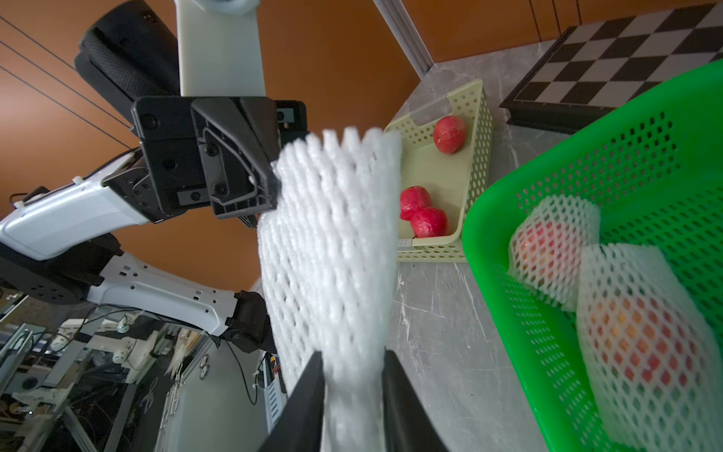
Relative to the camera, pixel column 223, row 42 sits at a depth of 14.6cm.
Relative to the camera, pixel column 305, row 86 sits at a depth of 68.9cm.
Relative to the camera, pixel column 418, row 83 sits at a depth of 74.5cm.
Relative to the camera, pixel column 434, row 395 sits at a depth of 30.6cm.
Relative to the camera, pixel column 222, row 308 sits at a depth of 45.3cm.
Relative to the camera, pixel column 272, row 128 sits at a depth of 13.4cm.
